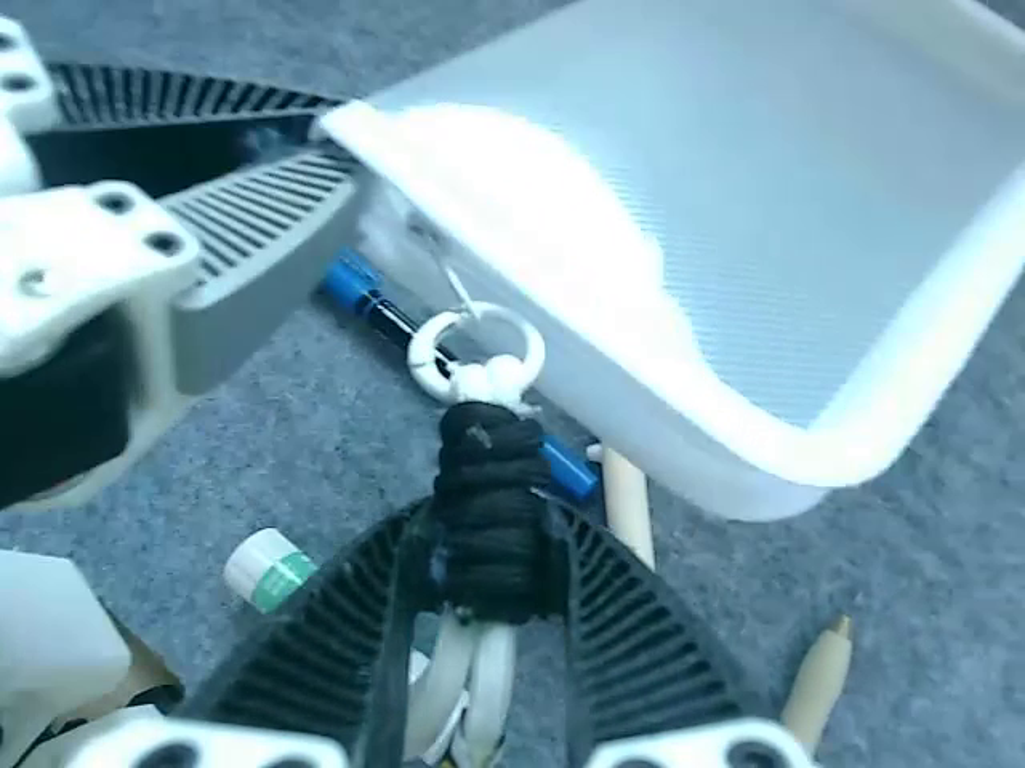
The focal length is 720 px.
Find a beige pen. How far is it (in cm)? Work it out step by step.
Position in the image: (820, 679)
Edges: (798, 674), (842, 690)
Apparent span = √((842 - 798)² + (690 - 674)²) = 47 px
Actual span ≈ 1.2 cm
Depth = focal length · actual span / apparent span = 720 · 1.2 / 47 = 18.4 cm
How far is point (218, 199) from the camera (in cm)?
12.9
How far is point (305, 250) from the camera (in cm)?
12.8
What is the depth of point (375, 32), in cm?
30.4
